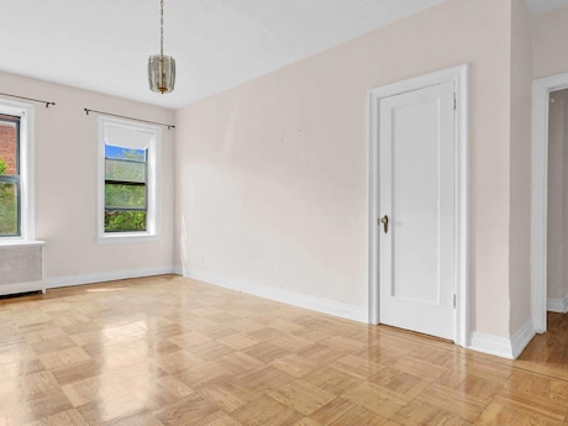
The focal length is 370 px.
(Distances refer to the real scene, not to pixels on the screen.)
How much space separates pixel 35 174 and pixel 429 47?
15.4 ft

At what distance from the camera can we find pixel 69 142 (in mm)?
4781

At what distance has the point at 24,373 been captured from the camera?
7.18 ft

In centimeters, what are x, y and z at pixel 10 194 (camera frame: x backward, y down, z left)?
(-439, -24, 358)

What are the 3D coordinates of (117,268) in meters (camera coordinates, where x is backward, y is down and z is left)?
(-5.29, 0.84, 2.53)

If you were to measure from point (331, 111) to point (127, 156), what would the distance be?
3.42 m

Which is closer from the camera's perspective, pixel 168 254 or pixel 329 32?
pixel 329 32

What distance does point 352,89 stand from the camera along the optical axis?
3732 mm

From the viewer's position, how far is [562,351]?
3.05 m

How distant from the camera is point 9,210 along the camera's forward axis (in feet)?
14.4

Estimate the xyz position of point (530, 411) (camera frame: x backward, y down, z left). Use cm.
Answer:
(-210, 104, -127)

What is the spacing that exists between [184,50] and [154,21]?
61cm

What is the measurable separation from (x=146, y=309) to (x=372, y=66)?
334 centimetres

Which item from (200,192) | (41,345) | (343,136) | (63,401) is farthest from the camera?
(200,192)

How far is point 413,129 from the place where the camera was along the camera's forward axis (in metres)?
3.34

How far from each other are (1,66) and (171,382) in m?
4.26

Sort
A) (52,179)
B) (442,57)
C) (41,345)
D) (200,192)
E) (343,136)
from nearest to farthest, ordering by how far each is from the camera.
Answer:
(41,345) → (442,57) → (343,136) → (52,179) → (200,192)

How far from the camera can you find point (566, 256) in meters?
4.44

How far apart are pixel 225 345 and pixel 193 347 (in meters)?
0.25

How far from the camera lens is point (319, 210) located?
4.00 metres

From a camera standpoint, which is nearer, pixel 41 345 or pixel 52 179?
pixel 41 345

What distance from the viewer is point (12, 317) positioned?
3.32 metres
